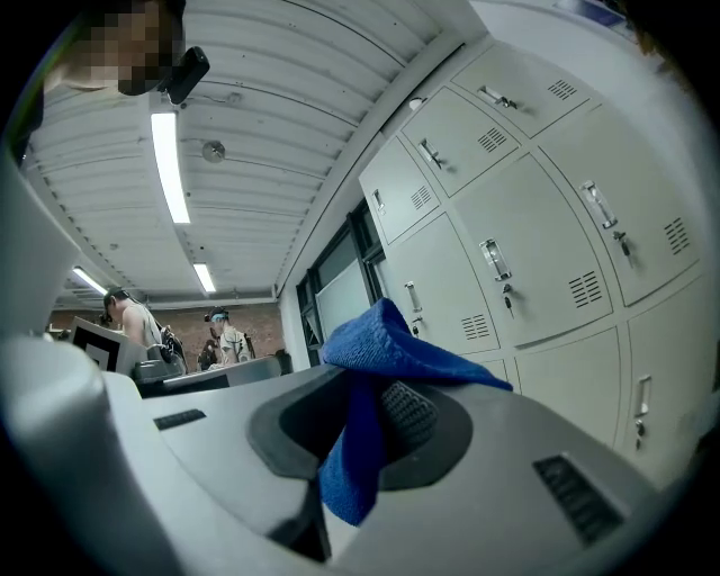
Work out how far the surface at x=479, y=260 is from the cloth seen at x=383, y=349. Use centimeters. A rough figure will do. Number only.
45

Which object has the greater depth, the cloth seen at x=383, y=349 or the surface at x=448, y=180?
surface at x=448, y=180

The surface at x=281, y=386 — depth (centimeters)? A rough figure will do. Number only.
7

